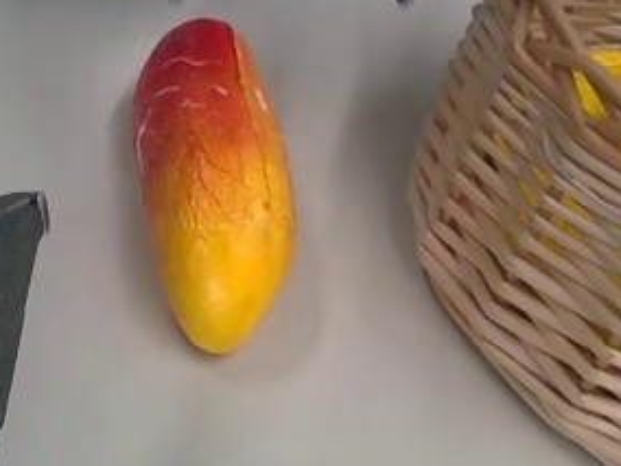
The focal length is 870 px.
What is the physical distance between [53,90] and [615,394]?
8.70 inches

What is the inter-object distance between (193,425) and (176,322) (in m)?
0.036

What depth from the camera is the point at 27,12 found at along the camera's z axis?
34.9 centimetres

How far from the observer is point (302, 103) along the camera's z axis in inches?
13.82

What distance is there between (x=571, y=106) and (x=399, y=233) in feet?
0.346

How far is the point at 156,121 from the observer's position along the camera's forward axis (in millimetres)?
263

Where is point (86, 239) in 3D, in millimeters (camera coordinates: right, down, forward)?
(-74, 2, 284)

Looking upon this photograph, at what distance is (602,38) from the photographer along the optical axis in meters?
0.355

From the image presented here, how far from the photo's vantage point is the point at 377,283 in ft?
0.977

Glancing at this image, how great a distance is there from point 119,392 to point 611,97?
0.513 ft

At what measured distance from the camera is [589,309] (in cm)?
24.2

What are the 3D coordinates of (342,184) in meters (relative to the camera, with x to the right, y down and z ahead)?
(0.012, -0.019, 0.326)

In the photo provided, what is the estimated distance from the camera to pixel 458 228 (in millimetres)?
279

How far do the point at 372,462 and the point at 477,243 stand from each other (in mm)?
72

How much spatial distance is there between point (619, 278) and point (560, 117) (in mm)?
46

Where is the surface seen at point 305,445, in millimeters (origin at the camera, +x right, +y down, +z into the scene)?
(-2, 60, 251)

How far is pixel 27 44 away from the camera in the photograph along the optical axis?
0.335 m

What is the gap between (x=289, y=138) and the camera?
1.096 feet
